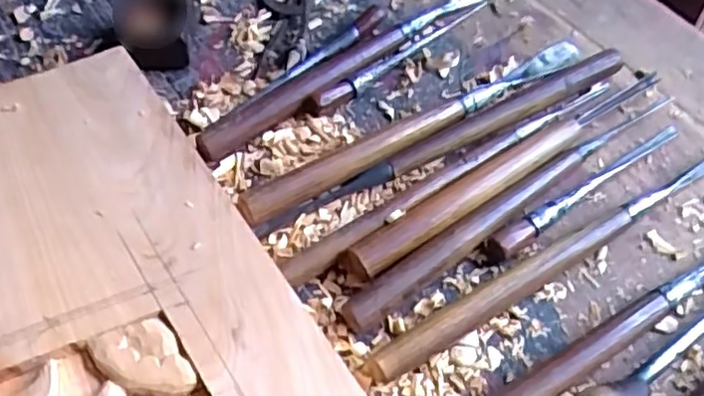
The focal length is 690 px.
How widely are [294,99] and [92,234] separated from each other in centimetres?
15.8

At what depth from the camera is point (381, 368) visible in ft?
1.05

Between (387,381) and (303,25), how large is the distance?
0.854ft

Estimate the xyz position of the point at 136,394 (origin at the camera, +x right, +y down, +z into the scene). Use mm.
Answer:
(-84, 77, 269)

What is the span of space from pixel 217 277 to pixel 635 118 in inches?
10.95

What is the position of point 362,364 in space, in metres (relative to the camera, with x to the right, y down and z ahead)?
(0.005, 0.080, 0.331)

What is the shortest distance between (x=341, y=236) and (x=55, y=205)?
140 mm

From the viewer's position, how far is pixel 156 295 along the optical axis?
290 millimetres

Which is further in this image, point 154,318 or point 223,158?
point 223,158

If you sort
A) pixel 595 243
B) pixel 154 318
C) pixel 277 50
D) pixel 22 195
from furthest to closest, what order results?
pixel 277 50
pixel 595 243
pixel 22 195
pixel 154 318

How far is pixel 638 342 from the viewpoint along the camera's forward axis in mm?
340

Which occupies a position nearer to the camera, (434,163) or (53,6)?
(434,163)

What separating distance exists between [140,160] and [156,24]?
15.7cm

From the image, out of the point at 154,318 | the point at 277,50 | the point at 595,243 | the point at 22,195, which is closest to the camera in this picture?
the point at 154,318

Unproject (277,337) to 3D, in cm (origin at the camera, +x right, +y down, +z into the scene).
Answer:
(-3.0, 5.7, 28.0)

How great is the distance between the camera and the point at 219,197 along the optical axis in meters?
0.32

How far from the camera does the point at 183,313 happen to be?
287mm

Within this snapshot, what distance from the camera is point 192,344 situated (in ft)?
0.92

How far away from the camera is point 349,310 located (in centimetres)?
33.4

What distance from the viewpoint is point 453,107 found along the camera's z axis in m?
0.42

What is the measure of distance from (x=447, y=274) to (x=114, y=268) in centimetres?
16.5

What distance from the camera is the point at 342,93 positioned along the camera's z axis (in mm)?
428

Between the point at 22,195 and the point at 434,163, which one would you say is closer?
the point at 22,195
